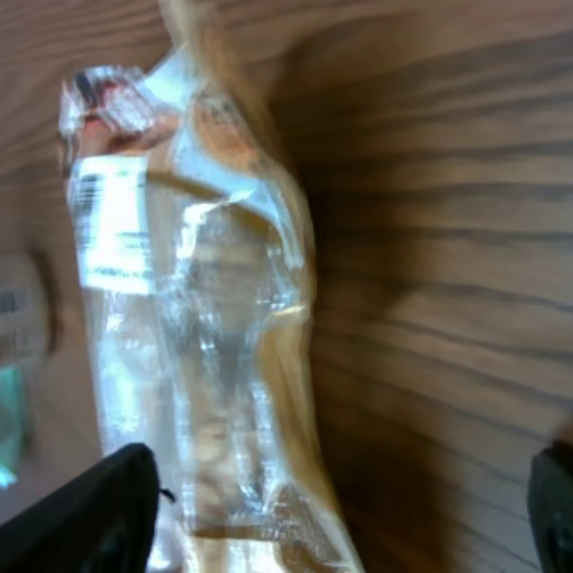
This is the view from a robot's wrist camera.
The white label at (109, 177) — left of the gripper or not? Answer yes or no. yes
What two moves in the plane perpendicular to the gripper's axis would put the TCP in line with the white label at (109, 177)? left 6.6 centimeters / up 3.9 centimeters
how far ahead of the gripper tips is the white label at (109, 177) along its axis 7.0 centimeters
